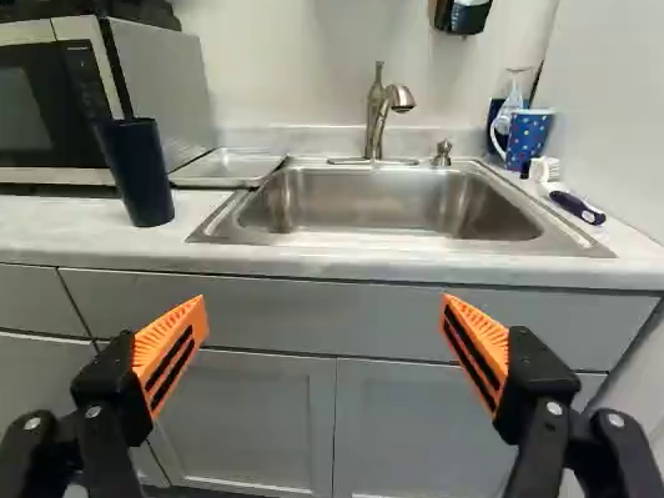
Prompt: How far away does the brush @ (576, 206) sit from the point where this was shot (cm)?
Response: Approximately 51.8cm.

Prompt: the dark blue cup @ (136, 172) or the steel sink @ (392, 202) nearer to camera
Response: That's the dark blue cup.

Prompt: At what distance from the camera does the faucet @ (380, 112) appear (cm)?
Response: That's 73.3cm.

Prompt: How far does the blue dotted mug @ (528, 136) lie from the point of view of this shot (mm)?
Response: Around 713mm.

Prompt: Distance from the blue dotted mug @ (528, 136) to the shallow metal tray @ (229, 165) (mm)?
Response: That's roughly 741mm.

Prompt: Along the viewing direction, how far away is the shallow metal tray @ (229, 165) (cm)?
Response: Approximately 76.6cm.

